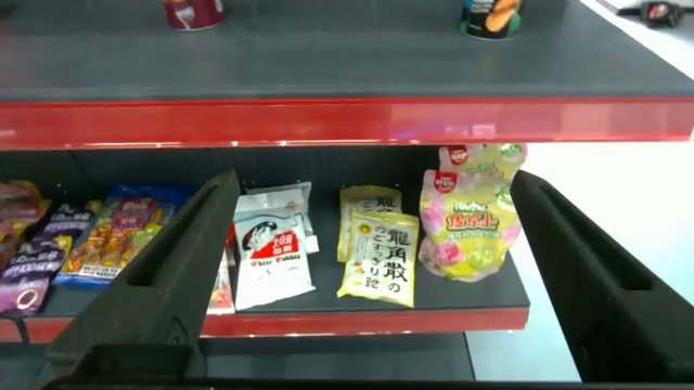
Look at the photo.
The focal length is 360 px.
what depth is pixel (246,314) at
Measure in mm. Somewhere near 612 mm.
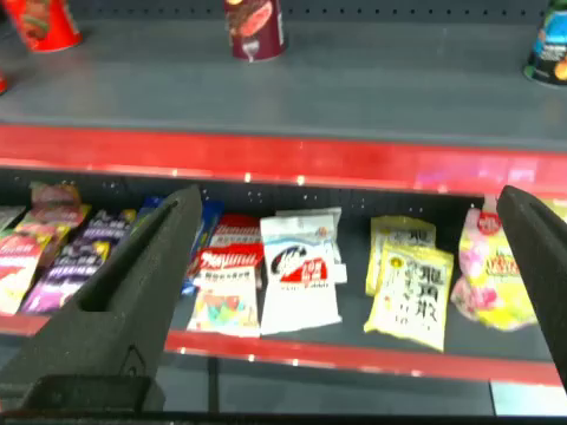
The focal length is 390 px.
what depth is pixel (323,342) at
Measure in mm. Somewhere near 655 mm.
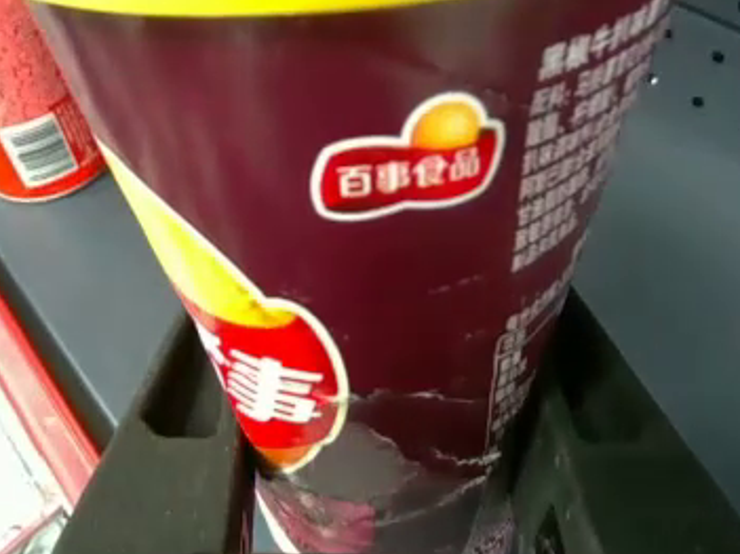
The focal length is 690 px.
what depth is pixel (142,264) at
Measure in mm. Somewhere near 282 mm.
